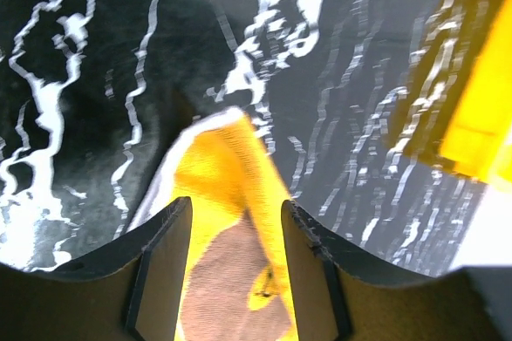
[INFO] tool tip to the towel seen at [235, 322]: 14.6 centimeters.
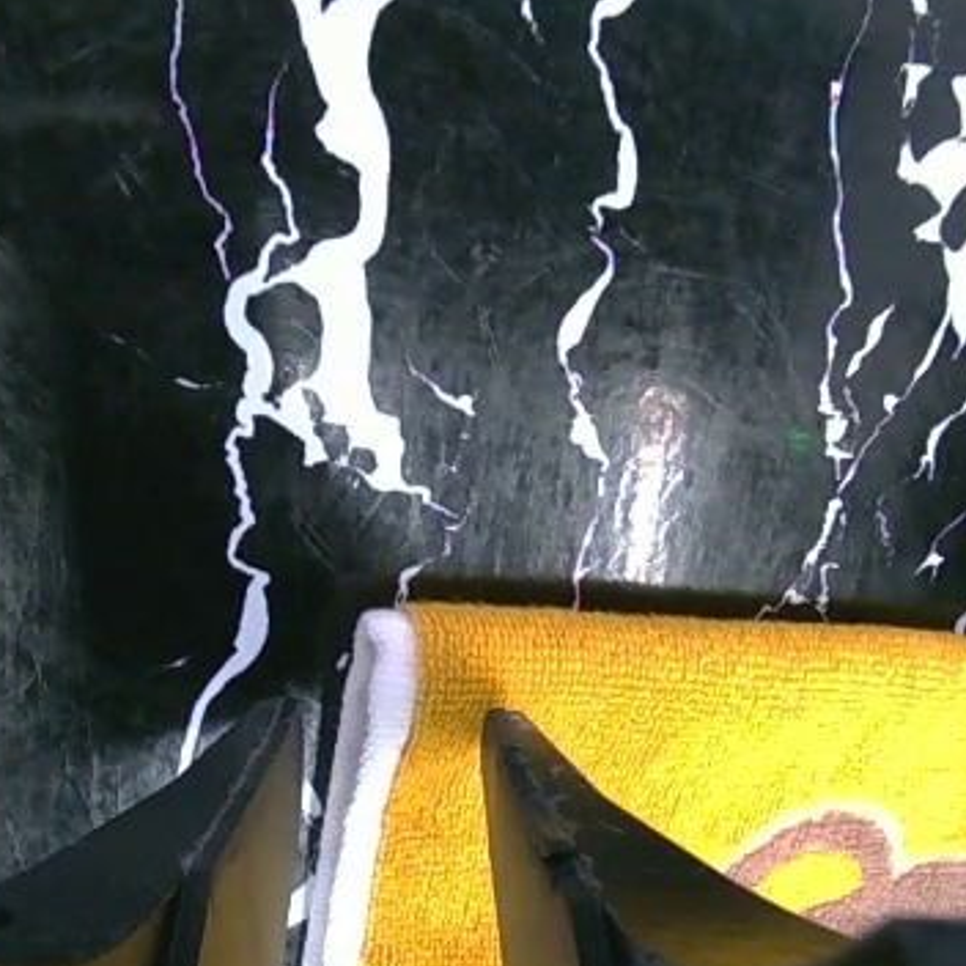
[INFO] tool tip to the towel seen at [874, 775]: 9.1 centimeters.
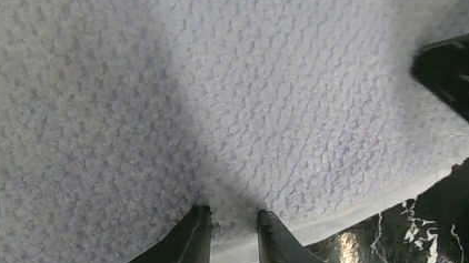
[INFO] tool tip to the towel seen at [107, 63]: 6.6 centimeters.
